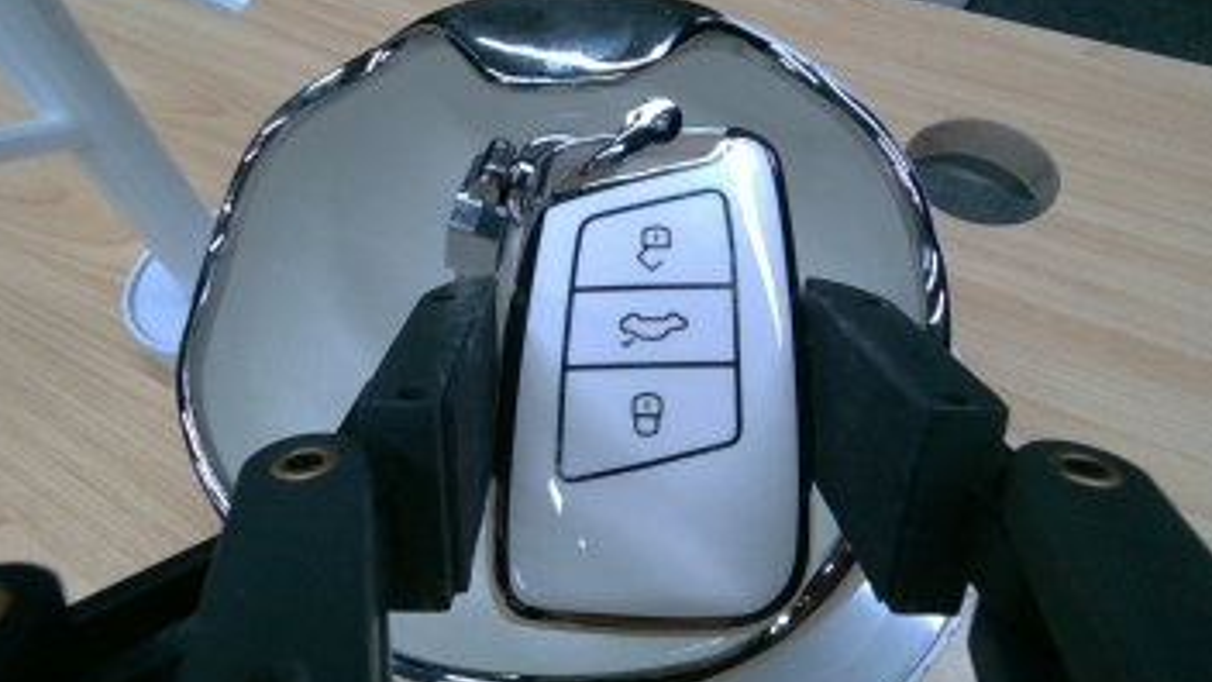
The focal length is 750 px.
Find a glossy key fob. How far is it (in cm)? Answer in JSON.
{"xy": [652, 518], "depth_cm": 8.9}
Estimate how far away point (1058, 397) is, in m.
0.207
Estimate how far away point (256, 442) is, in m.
0.133
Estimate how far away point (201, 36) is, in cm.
33.3
